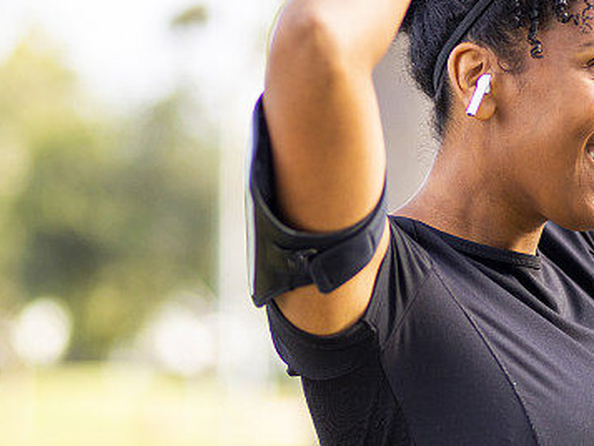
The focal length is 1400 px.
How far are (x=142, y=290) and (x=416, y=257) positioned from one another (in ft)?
116

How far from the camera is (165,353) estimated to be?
44.5 m

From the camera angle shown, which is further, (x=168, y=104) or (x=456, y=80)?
(x=168, y=104)

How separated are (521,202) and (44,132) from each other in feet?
101

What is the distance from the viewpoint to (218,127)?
117ft

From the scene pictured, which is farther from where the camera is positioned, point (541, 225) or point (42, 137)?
point (42, 137)

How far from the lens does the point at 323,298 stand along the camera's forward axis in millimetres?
1635

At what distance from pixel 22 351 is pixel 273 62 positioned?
37.5 meters

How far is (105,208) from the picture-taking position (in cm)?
3553

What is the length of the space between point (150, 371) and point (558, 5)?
4720 centimetres

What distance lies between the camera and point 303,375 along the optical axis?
1.76 meters

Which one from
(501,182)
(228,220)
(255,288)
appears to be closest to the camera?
(255,288)

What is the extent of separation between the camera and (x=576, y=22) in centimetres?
187

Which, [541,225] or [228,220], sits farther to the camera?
[228,220]

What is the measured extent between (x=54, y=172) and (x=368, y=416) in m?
34.0

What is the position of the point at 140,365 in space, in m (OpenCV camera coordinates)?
(-5.41, 4.93, 48.74)

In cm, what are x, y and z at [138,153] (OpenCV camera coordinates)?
(-402, -176, 3585)

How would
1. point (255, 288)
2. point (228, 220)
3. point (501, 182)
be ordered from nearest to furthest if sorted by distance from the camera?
point (255, 288), point (501, 182), point (228, 220)

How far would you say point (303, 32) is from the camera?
5.12ft

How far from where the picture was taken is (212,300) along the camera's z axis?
39.2 metres

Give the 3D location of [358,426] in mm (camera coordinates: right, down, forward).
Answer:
(78, 259, 1779)

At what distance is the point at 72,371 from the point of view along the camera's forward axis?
178 ft

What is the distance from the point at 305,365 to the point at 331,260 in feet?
0.63
